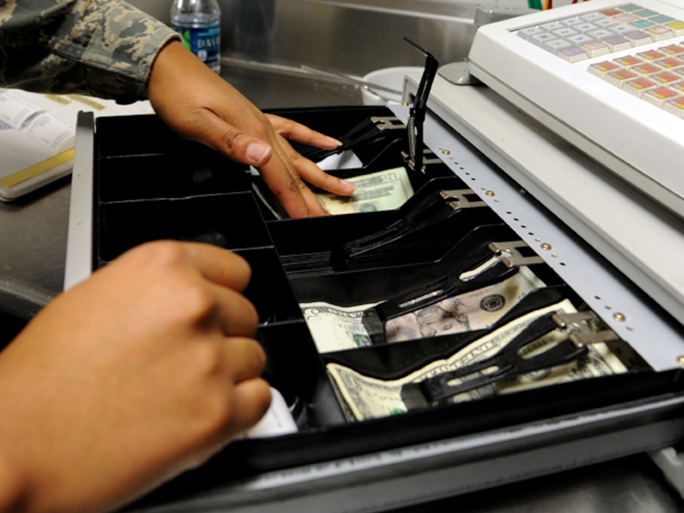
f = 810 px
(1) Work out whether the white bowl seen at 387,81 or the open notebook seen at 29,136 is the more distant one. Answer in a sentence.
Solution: The white bowl sits farther back.
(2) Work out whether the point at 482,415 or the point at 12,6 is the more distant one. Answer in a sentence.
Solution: The point at 12,6 sits farther back.
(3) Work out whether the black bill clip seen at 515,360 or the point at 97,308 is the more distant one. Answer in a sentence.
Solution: The black bill clip seen at 515,360 sits farther back.
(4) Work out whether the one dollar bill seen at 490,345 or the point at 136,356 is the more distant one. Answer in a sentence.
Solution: The one dollar bill seen at 490,345 sits farther back.
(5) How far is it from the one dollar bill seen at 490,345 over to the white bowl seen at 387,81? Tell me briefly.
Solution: Just about 457 millimeters.
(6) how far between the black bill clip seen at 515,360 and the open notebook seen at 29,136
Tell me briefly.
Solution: Around 488 millimeters.
